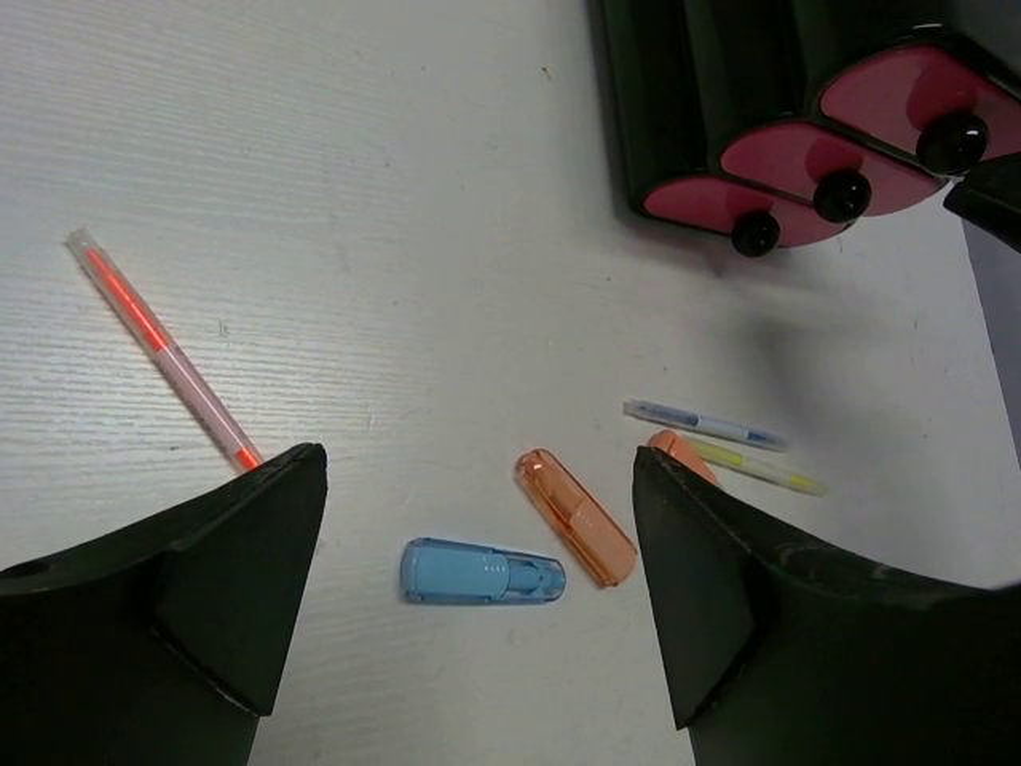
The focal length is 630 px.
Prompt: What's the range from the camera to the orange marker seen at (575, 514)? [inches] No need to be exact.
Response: About 13 inches from the camera.

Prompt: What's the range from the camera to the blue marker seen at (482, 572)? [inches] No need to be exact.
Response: About 11 inches from the camera.

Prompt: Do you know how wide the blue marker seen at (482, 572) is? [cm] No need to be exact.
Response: 3 centimetres wide.

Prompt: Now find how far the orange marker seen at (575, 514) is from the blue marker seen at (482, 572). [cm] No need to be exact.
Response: The distance is about 6 centimetres.

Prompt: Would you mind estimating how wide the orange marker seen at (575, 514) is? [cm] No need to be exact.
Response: 3 centimetres

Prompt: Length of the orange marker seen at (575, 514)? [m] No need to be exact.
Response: 0.09 metres end to end.

